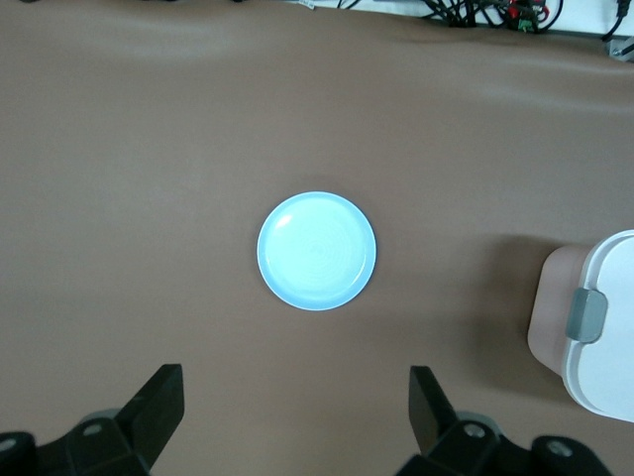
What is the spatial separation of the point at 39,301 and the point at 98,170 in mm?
235

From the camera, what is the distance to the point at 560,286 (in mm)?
542

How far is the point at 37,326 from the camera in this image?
61.7 cm

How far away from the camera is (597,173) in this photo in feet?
2.040

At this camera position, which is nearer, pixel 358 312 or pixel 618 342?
pixel 618 342

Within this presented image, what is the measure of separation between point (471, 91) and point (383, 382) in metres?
0.492

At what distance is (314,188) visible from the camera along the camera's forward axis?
61.8 centimetres

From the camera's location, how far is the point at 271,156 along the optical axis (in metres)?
0.615

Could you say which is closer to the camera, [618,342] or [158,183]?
[618,342]

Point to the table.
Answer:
(295, 381)

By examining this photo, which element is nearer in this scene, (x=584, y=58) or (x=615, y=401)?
(x=615, y=401)

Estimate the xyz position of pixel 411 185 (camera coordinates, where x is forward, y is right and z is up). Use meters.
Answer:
(0.619, 0.147, 0.091)

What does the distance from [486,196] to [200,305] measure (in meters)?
0.496

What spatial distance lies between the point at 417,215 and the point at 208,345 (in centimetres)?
39.8

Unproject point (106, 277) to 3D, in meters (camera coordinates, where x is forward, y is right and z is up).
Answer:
(0.616, -0.345, -0.056)

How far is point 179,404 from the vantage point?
5.85 inches

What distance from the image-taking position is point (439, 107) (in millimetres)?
617

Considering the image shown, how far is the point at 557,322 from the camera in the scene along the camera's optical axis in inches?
20.84
